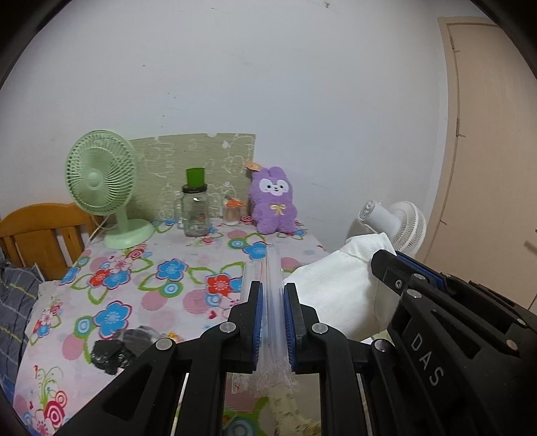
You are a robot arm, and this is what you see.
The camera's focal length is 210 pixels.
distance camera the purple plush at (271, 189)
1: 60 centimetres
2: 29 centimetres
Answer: 1
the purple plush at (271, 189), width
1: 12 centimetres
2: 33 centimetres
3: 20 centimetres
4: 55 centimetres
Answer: 1
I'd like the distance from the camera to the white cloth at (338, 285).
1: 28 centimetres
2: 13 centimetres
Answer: 2
